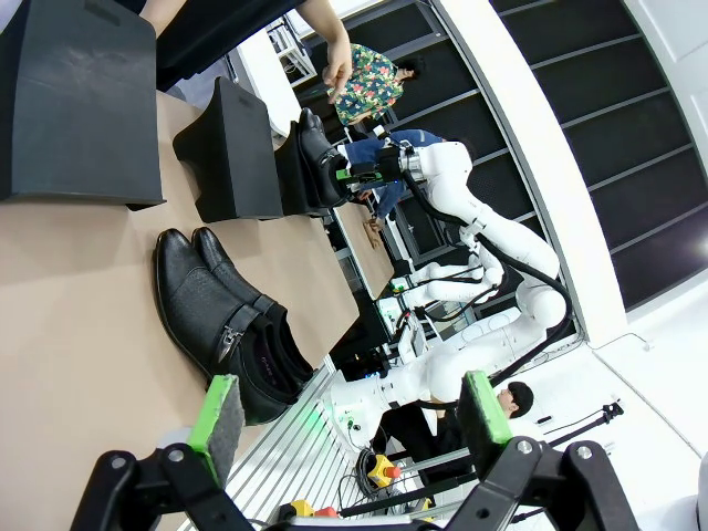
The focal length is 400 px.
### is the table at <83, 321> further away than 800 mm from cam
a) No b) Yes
a) No

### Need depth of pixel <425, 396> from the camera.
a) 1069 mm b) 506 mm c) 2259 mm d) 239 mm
a) 1069 mm

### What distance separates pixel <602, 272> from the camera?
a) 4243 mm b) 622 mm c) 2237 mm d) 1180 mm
a) 4243 mm

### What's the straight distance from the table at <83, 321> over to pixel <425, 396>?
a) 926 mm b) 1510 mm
a) 926 mm

